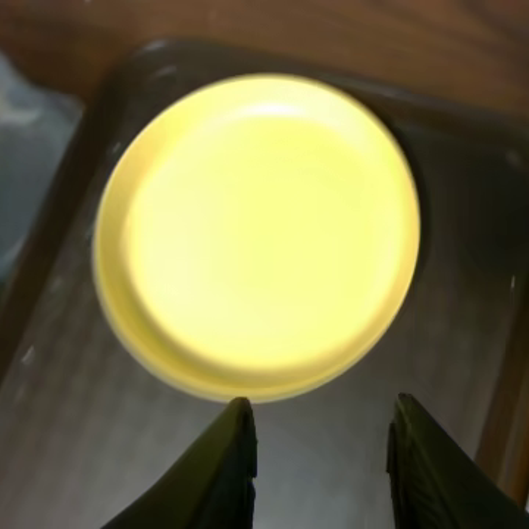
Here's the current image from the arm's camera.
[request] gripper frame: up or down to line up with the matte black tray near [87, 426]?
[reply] down
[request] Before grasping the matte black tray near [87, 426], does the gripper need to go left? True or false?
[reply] true
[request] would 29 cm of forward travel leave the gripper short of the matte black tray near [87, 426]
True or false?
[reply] false
